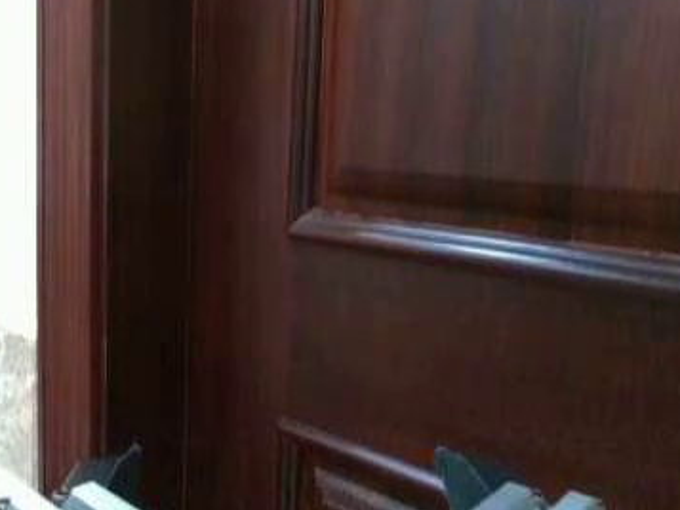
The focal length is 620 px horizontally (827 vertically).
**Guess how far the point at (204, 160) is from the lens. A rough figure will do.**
about 0.55 m

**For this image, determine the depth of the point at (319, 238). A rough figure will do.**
about 0.50 m

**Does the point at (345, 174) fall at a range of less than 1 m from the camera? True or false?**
true

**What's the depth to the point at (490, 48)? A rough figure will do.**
about 0.43 m

